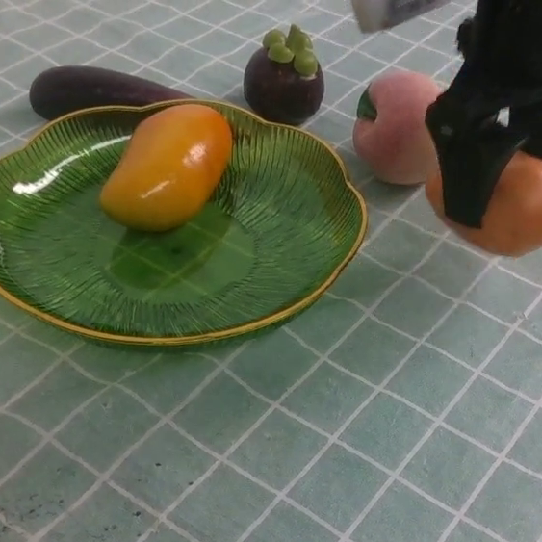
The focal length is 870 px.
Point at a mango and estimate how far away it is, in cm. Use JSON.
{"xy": [160, 186], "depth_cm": 52.6}
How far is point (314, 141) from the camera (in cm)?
57.5
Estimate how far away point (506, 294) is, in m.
0.540
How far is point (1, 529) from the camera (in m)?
0.401
